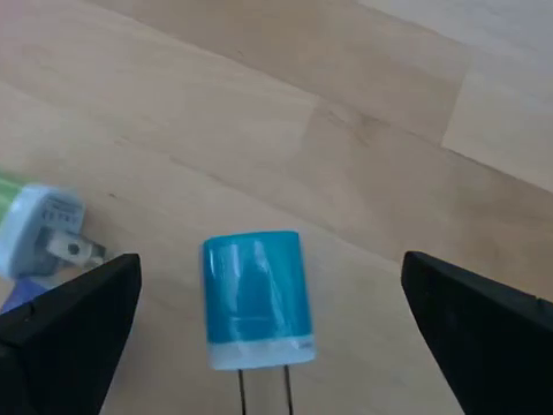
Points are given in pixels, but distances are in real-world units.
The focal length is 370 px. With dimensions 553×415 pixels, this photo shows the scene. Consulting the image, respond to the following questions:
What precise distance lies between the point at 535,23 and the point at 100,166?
181 millimetres

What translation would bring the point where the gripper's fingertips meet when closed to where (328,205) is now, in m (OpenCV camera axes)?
(0.017, -0.019, 0.024)

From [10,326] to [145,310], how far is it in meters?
0.061

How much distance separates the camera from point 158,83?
14.0 cm

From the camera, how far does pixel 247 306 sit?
0.096 meters

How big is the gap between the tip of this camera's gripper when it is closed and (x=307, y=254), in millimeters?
21

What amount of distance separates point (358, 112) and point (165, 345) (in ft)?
0.353

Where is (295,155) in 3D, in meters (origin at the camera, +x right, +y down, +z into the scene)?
(0.007, -0.019, 0.137)

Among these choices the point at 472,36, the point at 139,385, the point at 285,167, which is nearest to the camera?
the point at 139,385

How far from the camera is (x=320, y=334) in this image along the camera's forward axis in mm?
122

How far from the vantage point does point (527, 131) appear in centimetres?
14.7

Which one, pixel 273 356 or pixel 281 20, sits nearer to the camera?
pixel 273 356

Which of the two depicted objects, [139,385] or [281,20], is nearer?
[139,385]

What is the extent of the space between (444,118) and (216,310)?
11.1 cm

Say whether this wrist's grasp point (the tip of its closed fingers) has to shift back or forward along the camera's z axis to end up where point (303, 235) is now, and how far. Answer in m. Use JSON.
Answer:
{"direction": "forward", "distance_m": 0.020}

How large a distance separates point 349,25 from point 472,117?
0.195 ft

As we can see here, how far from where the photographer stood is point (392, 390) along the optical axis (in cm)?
12.0

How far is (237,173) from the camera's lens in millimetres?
134

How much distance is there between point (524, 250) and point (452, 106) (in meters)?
0.058

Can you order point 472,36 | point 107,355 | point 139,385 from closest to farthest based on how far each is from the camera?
point 107,355, point 139,385, point 472,36

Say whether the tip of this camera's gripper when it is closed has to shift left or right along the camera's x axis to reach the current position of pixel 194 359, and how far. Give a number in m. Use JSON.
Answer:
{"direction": "left", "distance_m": 0.027}

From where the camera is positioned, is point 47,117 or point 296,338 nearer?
point 296,338

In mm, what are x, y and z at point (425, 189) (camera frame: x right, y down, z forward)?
(53, -6, 138)

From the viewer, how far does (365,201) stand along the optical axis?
13.5cm

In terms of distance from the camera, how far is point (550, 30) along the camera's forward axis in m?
0.159

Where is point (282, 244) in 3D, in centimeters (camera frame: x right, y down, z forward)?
(0.1, 1.0, 10.1)

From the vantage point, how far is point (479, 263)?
0.133m
